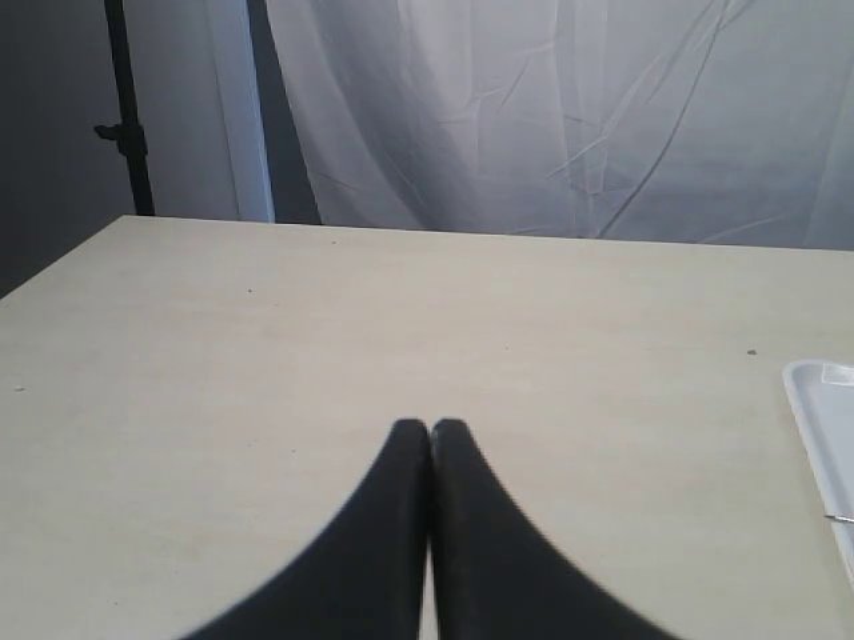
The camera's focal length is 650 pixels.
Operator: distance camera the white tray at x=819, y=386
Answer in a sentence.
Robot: The camera is 18.2 inches from the white tray at x=819, y=386.
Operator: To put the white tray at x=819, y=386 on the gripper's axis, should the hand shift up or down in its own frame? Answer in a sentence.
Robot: For pointing at the white tray at x=819, y=386, the required vertical shift in the gripper's frame is down.
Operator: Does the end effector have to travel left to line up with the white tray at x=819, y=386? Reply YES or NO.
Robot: NO.
